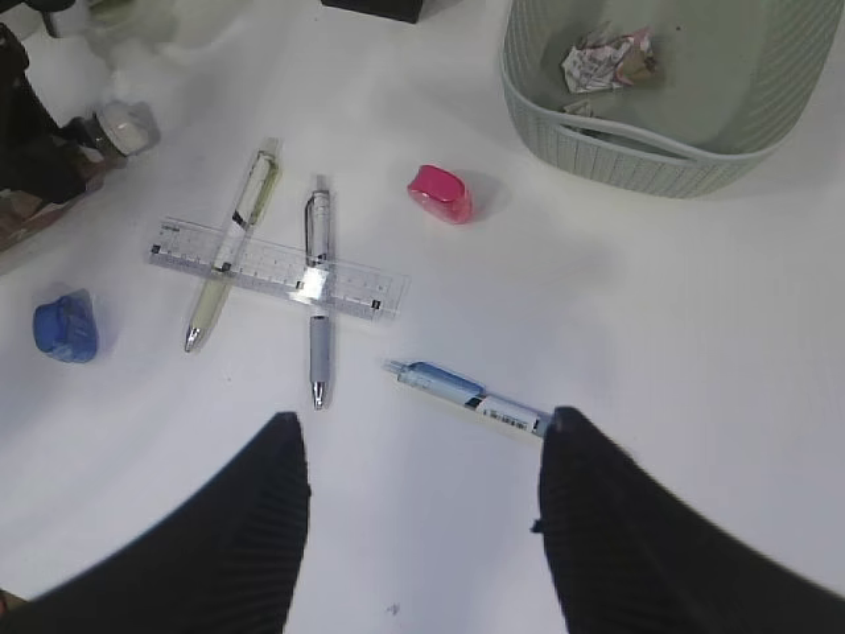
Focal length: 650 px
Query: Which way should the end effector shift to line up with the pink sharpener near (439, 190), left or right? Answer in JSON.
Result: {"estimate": "right"}
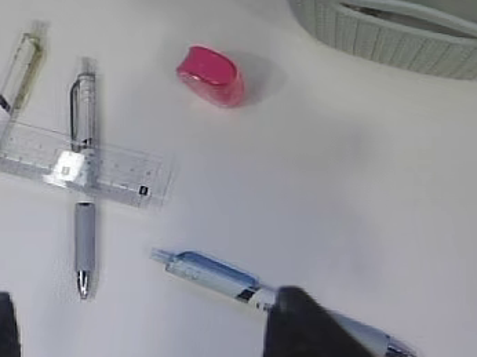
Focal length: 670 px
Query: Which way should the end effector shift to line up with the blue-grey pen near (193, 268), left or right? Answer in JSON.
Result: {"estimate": "right"}
